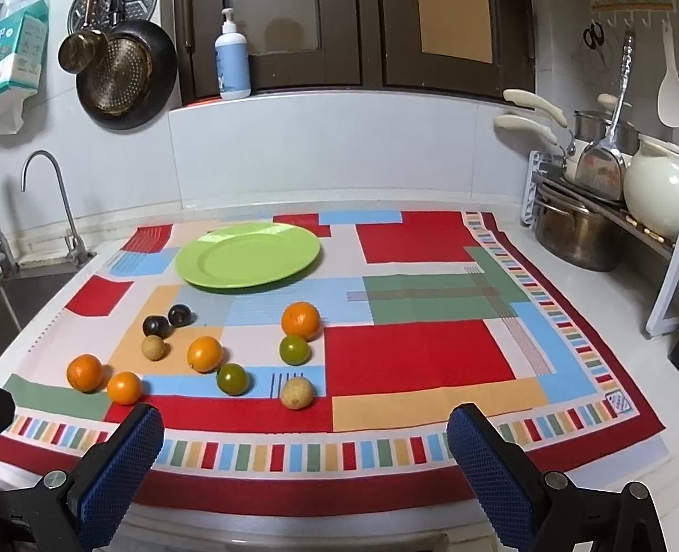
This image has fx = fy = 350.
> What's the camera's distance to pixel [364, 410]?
27.4 centimeters
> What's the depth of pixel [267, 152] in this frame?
60.5 centimeters
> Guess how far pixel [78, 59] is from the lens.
38.7 centimeters
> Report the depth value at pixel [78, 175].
57.3 centimeters
